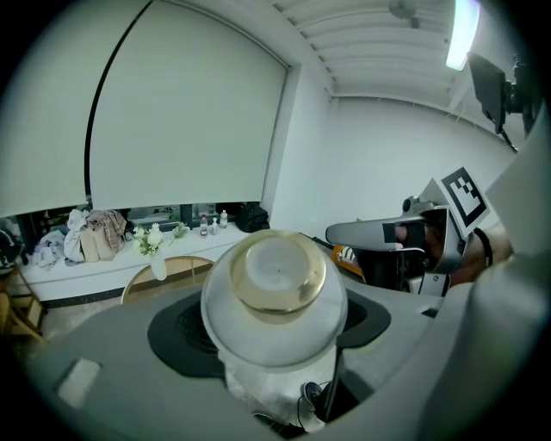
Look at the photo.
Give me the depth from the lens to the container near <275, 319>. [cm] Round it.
6 cm
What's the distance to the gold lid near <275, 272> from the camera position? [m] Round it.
0.07 m
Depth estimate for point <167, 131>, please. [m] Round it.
0.72 m
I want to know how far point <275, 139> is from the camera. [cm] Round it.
147 cm
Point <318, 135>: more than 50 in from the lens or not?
Yes
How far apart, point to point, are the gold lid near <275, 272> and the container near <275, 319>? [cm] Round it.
3 cm
